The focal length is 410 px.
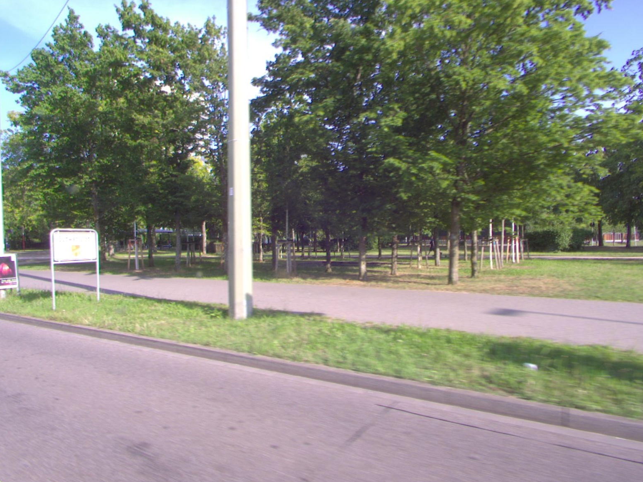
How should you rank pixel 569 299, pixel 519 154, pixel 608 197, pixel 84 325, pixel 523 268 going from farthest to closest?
pixel 608 197 → pixel 523 268 → pixel 519 154 → pixel 569 299 → pixel 84 325

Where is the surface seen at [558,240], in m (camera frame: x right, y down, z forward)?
(19.69, -0.04, 33.72)

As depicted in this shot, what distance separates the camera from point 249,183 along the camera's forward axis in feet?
24.7

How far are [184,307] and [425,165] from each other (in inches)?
247

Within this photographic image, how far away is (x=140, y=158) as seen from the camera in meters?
19.4

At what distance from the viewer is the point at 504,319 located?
6.88 m

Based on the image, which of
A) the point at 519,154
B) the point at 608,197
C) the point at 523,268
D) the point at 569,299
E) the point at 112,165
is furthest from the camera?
the point at 608,197

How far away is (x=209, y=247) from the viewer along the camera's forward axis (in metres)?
53.8

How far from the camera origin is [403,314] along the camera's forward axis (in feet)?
24.7

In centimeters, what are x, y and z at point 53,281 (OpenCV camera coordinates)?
(-946, 139, 1447)

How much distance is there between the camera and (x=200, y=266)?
852 inches

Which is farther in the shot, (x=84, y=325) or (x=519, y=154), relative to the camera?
(x=519, y=154)

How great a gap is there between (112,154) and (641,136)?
21173mm

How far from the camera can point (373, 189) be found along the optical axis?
469 inches

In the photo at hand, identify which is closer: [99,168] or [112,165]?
[99,168]

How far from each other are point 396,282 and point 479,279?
316 cm

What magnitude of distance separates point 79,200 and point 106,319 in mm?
15056

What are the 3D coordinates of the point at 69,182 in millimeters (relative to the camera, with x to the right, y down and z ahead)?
(-11404, -2538, 18623)

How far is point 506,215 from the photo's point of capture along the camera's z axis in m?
10.9

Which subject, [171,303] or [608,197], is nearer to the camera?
[171,303]

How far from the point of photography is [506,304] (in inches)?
322

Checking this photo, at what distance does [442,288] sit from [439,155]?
3.27 meters

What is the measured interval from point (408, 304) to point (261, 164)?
9702 millimetres
